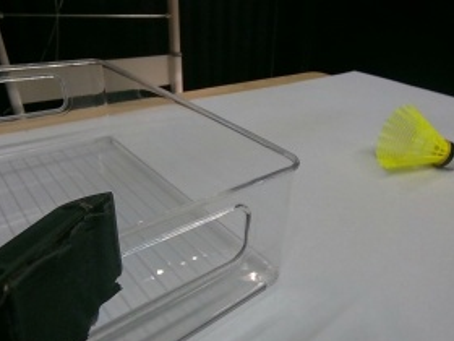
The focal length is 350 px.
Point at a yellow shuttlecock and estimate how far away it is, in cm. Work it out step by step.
Position in the image: (411, 143)
Edge pixels: (419, 112), (419, 164)
Span in pixels = 164 - 112 = 52 px
True span: about 5.0 cm
Distance from the camera = focal length * true span / span in pixels = 350 * 5.0 / 52 = 33.7 cm
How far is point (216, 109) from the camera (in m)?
0.444
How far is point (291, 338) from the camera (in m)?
0.179
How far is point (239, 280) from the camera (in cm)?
18.4
